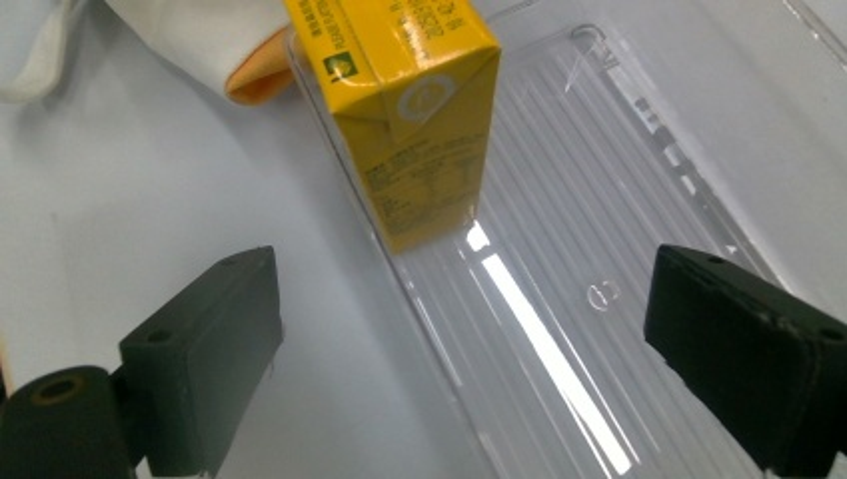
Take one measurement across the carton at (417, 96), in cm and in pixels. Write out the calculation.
Actual size ≈ 4.0 cm
Edge pixels: (338, 129), (499, 63)
Size in pixels = sqrt((499 - 338)^2 + (129 - 63)^2) = 174 px
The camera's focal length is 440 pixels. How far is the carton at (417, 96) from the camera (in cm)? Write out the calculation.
Depth = focal length * actual size / size in pixels = 440 * 4.0 / 174 = 10.1 cm
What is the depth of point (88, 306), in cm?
20.3
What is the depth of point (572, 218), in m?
0.201
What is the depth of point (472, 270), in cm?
19.6
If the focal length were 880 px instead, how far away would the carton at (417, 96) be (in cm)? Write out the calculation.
Depth = focal length * actual size / size in pixels = 880 * 4.0 / 174 = 20.2 cm
